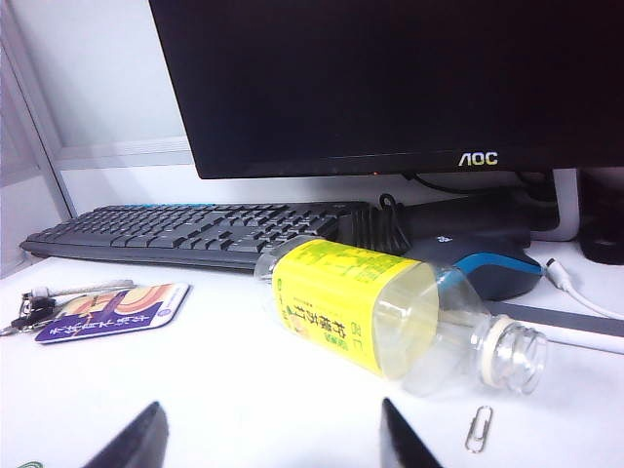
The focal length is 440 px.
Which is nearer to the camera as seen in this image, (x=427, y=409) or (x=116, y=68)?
(x=427, y=409)

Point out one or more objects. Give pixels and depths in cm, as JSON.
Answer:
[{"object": "paper clip", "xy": [477, 429], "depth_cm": 20.4}, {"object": "mouse", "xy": [487, 268], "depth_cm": 27.3}, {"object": "keyboard", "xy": [196, 235], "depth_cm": 46.0}]

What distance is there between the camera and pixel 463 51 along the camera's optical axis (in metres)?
0.265

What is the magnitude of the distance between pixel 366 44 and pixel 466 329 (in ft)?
0.640

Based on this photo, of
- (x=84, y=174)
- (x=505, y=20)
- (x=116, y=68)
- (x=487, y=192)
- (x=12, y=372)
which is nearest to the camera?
(x=505, y=20)

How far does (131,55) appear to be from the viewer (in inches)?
22.34

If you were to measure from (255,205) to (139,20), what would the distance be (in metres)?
0.264

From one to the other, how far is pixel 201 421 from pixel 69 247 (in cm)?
36.5

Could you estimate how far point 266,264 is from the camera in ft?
0.958

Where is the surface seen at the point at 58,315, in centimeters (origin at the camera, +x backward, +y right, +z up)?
(-38.3, -22.2, -7.1)

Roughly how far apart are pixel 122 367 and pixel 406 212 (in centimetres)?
24.8

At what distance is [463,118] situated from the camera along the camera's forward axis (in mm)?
281

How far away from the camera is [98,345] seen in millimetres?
337

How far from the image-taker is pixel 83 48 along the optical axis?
0.609 meters

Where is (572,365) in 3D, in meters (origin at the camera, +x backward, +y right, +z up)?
(-0.229, 0.131, -0.068)

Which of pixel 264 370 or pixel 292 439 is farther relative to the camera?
pixel 264 370

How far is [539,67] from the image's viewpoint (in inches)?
9.74

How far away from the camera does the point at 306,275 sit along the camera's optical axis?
262 millimetres
